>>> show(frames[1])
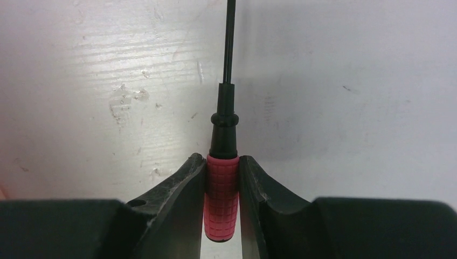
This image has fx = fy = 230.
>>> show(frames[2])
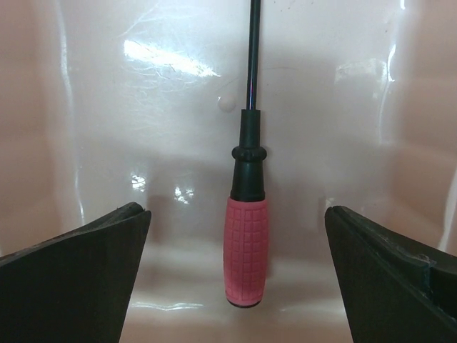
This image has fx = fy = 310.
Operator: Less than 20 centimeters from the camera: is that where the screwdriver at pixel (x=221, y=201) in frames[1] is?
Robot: yes
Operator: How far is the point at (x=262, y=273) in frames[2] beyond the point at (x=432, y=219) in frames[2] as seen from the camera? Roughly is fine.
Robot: approximately 2 centimeters
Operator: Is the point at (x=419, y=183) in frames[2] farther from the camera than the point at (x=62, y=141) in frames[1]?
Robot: no
